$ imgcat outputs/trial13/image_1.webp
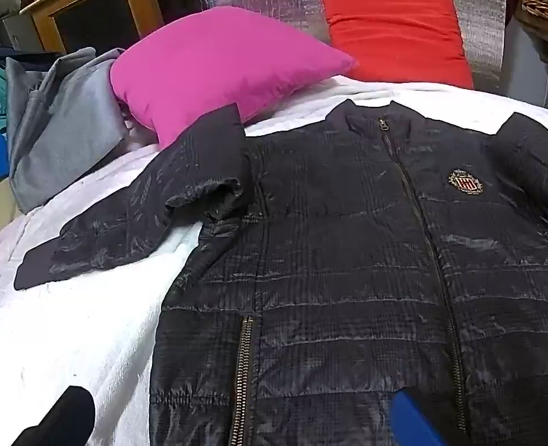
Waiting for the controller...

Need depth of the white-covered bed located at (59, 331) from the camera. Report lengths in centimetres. Approximately 29.6 centimeters.
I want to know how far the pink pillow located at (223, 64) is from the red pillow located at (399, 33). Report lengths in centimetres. Approximately 54.0 centimeters.
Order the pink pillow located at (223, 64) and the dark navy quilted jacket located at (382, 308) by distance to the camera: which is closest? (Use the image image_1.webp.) The dark navy quilted jacket.
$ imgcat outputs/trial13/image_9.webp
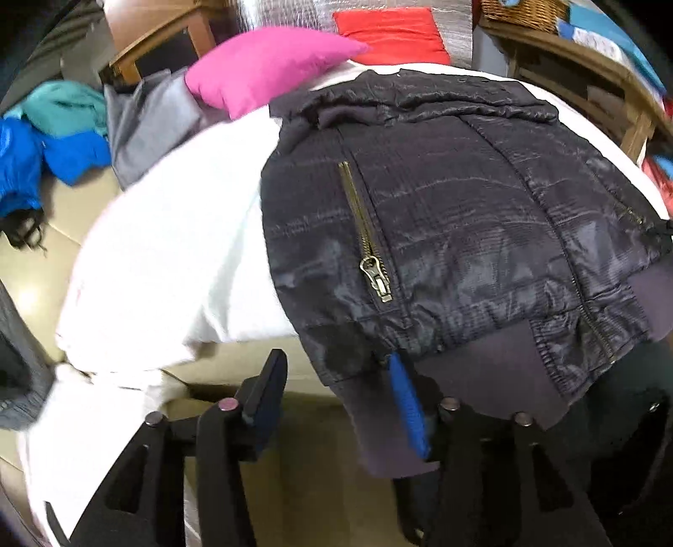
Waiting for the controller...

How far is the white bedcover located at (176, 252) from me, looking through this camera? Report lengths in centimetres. Approximately 26.5 centimeters.
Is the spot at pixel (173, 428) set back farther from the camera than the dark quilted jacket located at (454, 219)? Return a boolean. False
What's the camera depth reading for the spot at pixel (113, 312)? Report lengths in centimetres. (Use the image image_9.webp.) Approximately 27.8 centimeters.
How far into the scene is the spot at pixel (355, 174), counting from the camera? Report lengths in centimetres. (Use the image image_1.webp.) Approximately 39.6 centimeters.
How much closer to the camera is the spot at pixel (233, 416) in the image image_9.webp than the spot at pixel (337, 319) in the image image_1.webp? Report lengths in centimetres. 17.0 centimeters.
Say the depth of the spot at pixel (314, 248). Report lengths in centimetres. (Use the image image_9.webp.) Approximately 19.6 centimeters.
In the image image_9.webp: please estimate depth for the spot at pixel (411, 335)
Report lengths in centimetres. Approximately 15.7 centimeters.
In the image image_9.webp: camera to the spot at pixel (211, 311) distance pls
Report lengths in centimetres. Approximately 21.9 centimeters.
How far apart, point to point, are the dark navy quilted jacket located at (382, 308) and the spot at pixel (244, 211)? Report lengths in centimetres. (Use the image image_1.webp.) Approximately 17.9 centimeters.
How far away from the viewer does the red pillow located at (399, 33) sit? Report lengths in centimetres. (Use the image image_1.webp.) Approximately 78.5 centimeters.
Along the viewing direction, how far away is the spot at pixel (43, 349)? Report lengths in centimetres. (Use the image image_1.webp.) Approximately 28.3 centimeters.
